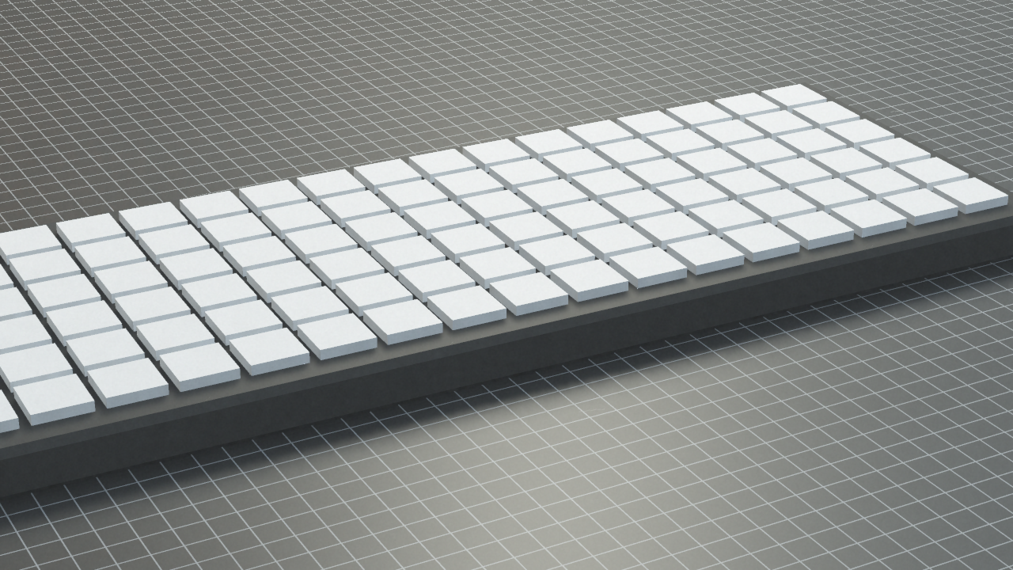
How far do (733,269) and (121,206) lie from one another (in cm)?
20.4

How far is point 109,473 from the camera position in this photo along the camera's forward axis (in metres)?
0.509

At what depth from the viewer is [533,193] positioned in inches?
24.69

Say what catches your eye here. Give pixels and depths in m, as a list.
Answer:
- keyboard (456, 272): 0.576 m

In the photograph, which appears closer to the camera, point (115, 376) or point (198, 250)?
point (115, 376)

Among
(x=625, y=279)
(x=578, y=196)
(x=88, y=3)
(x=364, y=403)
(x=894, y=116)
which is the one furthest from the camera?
(x=88, y=3)

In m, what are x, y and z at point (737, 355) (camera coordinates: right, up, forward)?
(0.064, -0.019, 0.567)

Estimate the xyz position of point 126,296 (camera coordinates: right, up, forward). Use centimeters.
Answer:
(-10.4, -0.3, 56.2)

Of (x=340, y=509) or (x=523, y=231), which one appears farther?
(x=523, y=231)

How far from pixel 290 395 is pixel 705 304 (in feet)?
0.406

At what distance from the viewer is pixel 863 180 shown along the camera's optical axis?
2.089 feet

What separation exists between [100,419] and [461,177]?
171mm

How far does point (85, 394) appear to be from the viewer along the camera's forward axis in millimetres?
511

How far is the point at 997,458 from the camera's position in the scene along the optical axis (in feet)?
1.696

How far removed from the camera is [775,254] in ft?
1.943

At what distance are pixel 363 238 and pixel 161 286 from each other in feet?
0.203

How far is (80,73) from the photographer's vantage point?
775 millimetres

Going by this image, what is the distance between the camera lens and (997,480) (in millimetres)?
507
